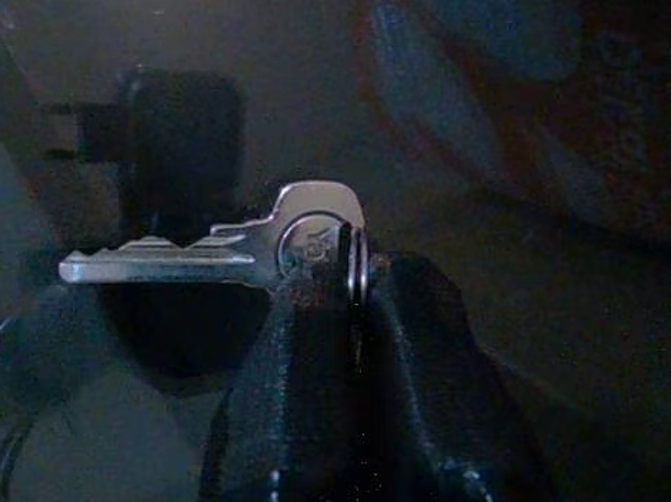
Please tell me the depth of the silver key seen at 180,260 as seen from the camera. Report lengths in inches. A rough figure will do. The silver key seen at 180,260 sits about 4 in away.
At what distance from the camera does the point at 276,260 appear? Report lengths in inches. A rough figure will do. About 4 in.
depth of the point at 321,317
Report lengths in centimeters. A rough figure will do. Estimated at 7 cm.
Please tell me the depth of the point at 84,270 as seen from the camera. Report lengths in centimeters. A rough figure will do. Its depth is about 11 cm.
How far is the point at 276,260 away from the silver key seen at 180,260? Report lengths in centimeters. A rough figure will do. About 2 cm apart.
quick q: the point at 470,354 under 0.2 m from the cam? yes
